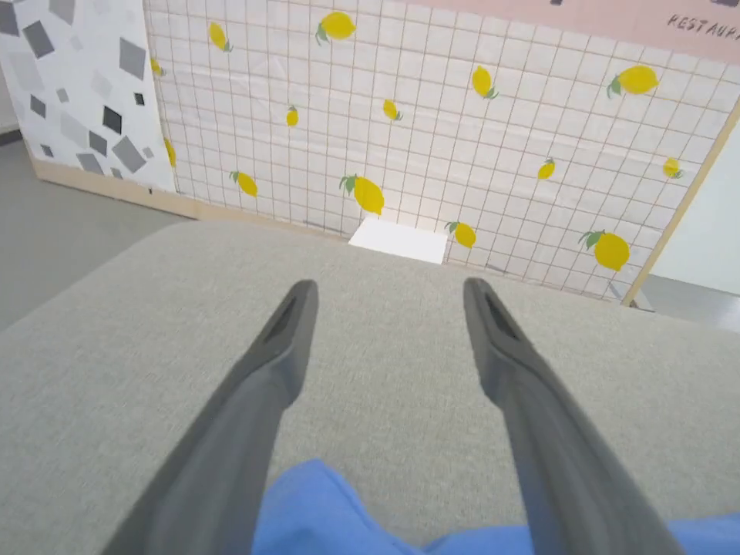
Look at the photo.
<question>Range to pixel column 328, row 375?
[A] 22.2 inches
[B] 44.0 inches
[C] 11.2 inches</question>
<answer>C</answer>
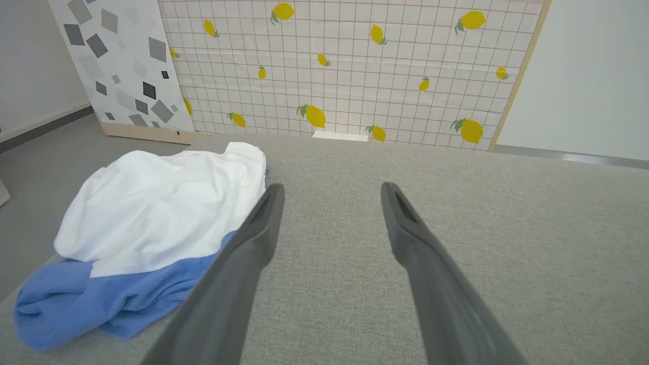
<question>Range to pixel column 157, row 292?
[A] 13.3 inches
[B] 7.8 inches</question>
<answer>B</answer>
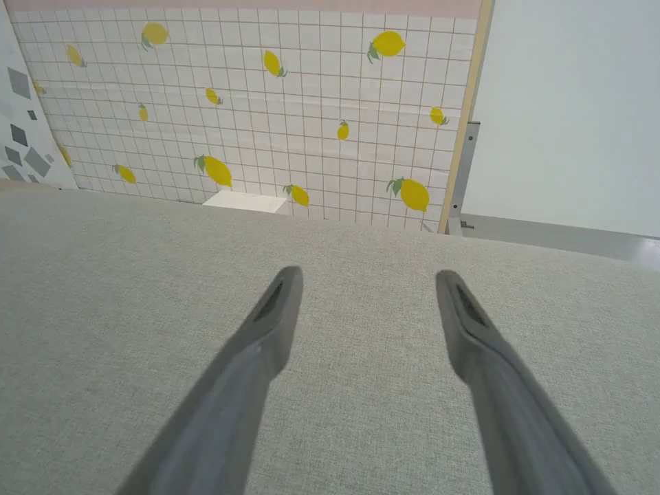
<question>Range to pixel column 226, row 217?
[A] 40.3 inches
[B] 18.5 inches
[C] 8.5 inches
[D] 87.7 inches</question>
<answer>B</answer>
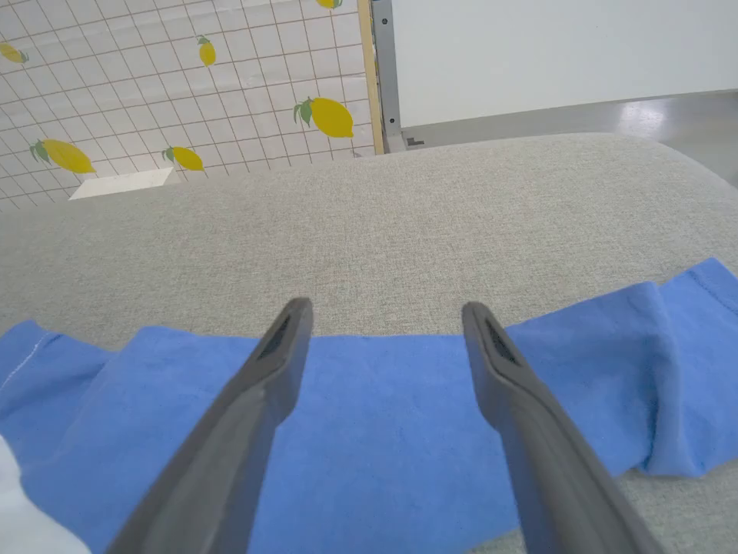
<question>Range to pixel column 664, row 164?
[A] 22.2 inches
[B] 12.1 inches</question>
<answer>B</answer>
